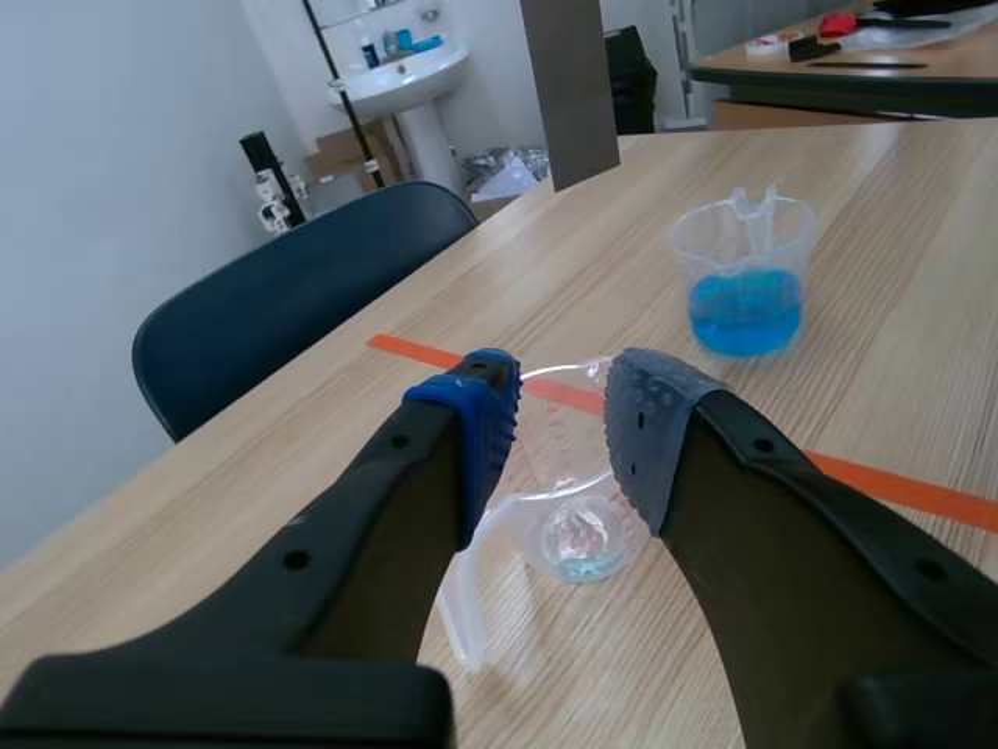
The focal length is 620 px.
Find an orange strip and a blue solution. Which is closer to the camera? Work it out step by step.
Orange strip: at (909, 492), depth ≈ 31.5 cm
Blue solution: at (746, 312), depth ≈ 40.2 cm
Compare the depths: 31.5 < 40.2
Answer: orange strip
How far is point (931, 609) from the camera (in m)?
0.07
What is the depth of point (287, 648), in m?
0.07
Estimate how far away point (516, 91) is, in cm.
237.2
